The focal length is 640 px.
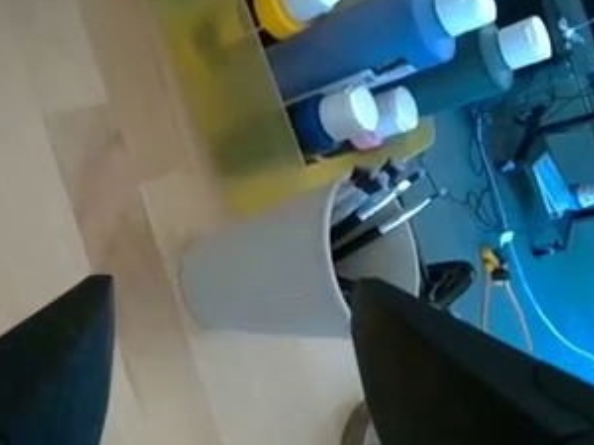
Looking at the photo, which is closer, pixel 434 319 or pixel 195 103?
pixel 434 319

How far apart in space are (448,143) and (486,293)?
644 mm

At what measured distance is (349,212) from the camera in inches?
12.48

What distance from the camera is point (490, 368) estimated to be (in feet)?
0.257

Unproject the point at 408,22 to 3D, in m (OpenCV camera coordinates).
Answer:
(0.058, -0.107, 0.354)

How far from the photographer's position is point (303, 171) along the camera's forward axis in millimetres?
368

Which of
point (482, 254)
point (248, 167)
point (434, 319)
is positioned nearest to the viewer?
point (434, 319)

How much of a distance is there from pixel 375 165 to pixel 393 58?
0.332ft

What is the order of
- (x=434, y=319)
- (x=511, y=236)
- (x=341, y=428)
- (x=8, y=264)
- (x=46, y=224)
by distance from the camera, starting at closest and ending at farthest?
(x=434, y=319)
(x=8, y=264)
(x=46, y=224)
(x=341, y=428)
(x=511, y=236)

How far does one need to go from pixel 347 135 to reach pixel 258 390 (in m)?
0.163

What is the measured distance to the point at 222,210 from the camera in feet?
1.319

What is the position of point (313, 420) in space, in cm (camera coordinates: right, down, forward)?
(0.9, 13.0, 43.6)

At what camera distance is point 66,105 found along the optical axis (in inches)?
12.59

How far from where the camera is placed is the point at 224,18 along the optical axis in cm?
35.9

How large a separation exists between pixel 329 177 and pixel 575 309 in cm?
352.9

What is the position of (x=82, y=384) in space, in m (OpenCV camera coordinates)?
(-0.027, 0.021, 0.079)

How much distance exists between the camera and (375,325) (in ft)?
0.333

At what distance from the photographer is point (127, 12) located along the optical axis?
1.207 ft

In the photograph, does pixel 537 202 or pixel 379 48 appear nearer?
pixel 379 48

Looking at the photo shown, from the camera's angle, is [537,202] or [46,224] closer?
[46,224]

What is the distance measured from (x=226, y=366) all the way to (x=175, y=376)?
0.041 meters

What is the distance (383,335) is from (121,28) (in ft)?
1.033

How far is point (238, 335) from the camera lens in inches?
15.46
